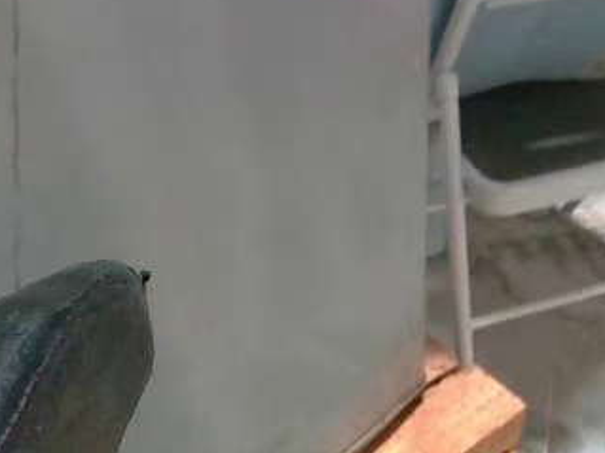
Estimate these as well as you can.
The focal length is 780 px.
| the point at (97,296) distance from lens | 83 millimeters |
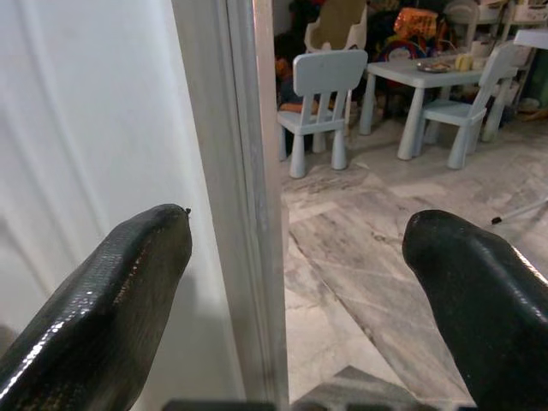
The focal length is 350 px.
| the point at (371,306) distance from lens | 1133 millimeters |
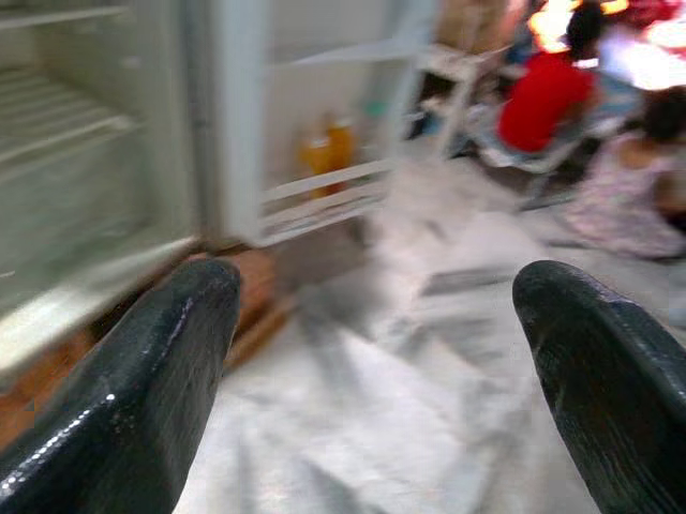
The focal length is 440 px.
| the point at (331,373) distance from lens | 998 millimeters |
